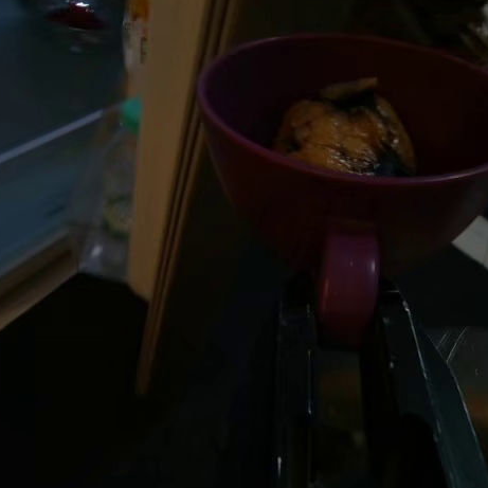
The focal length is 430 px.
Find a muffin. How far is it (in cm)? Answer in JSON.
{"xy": [343, 128], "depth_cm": 14.2}
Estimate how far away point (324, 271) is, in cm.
8.5
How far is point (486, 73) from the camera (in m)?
0.142
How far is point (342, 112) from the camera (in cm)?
14.7
